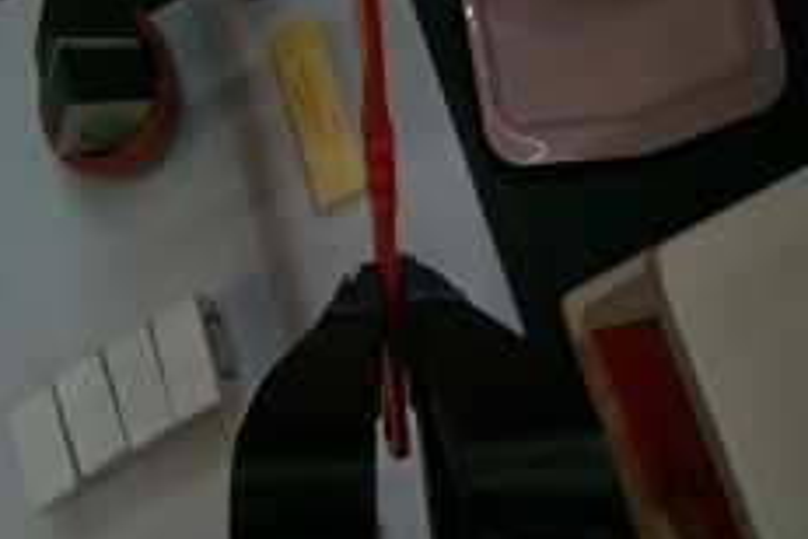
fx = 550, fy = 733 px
> Find the true width of the yellow strip. I need it in centimetres.
2.6 cm.
> How far is the yellow strip from where the picture was taken in centimetres?
27.1 cm.
